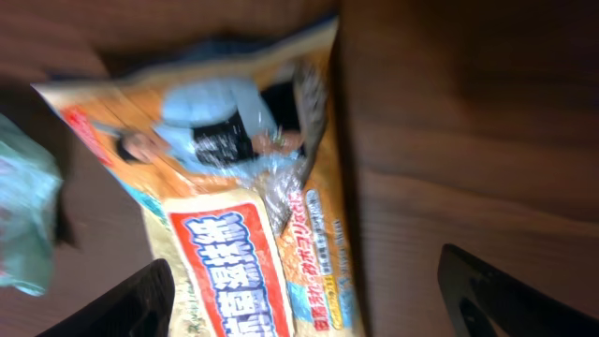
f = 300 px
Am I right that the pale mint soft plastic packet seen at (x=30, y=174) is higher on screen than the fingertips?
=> Yes.
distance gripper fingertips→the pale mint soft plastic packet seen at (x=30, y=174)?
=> Approximately 16.6 cm.
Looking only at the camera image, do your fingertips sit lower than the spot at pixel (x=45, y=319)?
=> No.
